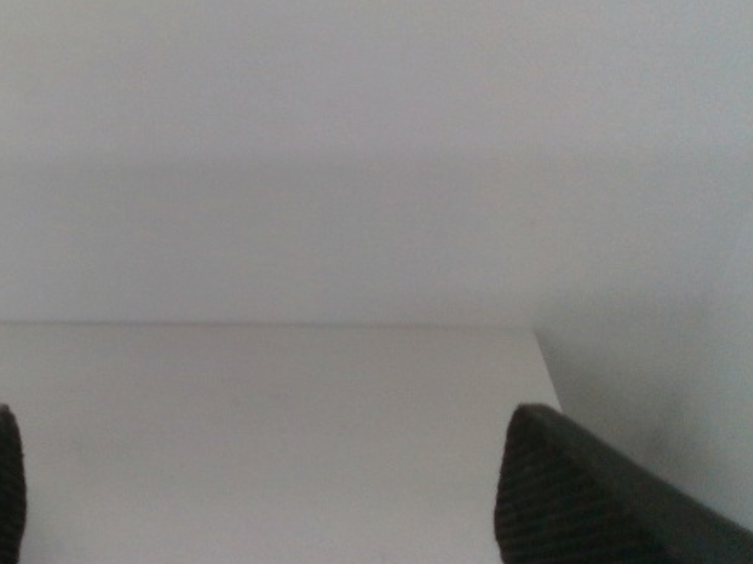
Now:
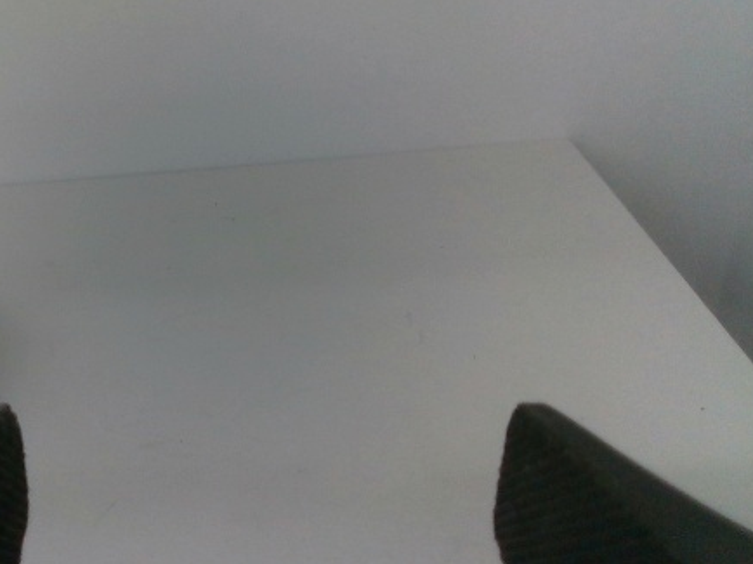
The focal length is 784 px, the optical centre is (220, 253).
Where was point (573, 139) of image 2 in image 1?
[540, 323]
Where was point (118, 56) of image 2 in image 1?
[141, 234]
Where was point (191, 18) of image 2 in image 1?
[209, 211]
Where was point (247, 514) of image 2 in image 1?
out of view
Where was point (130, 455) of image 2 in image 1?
out of view
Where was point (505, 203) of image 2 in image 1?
[473, 406]
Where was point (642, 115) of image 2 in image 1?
[602, 311]
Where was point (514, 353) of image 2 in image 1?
out of view
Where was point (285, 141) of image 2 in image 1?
[286, 305]
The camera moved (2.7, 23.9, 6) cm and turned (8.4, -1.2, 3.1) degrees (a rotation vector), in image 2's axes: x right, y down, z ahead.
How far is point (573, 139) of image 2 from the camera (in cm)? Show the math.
Match in image 1: (540, 323)
Lens distortion: small
Without the rotation = (540, 323) rotated by (-8.4, 1.2, -3.1) degrees = (574, 424)
Disparity in y = 424 − 139 = 285 px
Pixels from centre = 424 − 253 = 171 px
Depth = (focal length × move down − pixels from centre × move ahead) / disparity = (784 × 23.9 − 171 × 6) / 285 = (18737.6 − 1026) / 285 = 17711.6 / 285 = 62.1 cm
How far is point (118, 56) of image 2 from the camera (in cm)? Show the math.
Match in image 1: (141, 234)
Lens distortion: small
Without the rotation = (141, 234) rotated by (-8.4, 1.2, -3.1) degrees = (159, 353)
Disparity in y = 353 − 56 = 297 px
Pixels from centre = 353 − 253 = 100 px
Depth = (focal length × move down − pixels from centre × move ahead) / disparity = (784 × 23.9 − 100 × 6) / 297 = (18737.6 − 600) / 297 = 18137.6 / 297 = 61.1 cm
